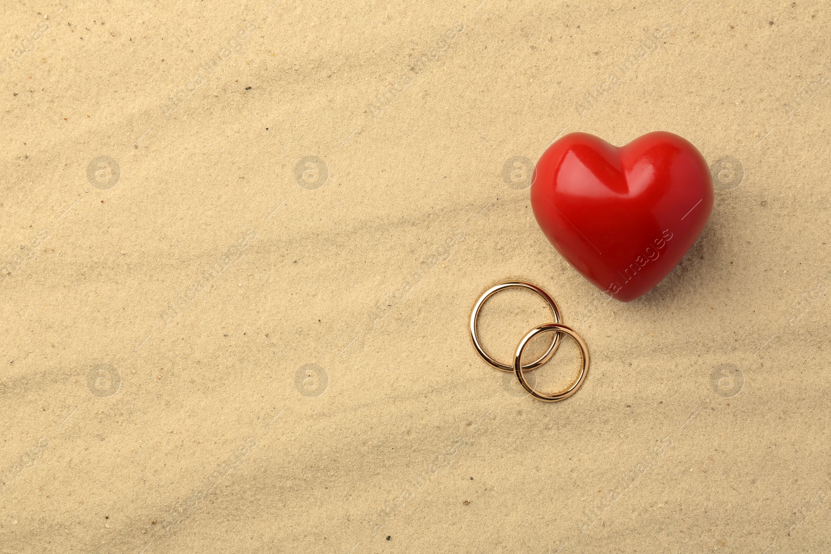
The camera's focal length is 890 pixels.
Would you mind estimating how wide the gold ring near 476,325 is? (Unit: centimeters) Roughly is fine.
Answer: 2 cm
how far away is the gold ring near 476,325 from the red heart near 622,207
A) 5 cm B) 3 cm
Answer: A)
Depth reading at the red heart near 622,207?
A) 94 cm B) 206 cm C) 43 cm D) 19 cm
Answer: D)
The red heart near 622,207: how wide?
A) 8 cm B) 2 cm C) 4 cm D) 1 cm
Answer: C)
